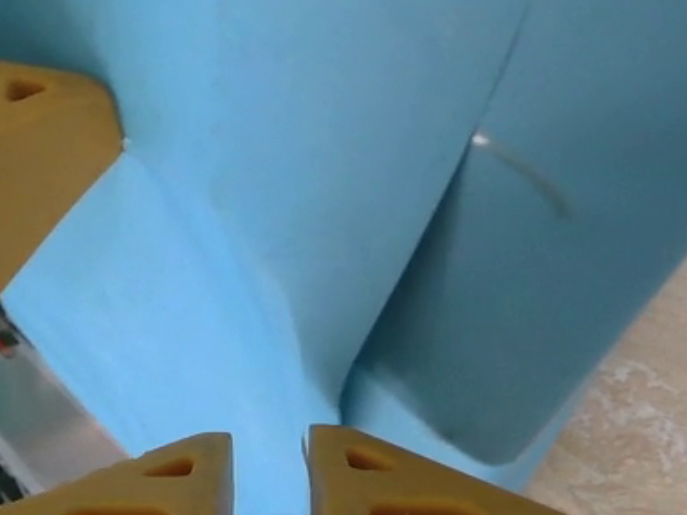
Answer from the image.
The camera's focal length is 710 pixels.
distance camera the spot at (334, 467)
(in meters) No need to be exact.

0.08 meters

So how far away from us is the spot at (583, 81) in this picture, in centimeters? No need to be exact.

6 centimeters

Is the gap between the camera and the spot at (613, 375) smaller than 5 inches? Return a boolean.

false

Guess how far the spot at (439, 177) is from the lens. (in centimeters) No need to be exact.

8 centimeters

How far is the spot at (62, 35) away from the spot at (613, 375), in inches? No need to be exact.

5 inches

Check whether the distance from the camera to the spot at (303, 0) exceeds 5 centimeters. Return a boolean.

true

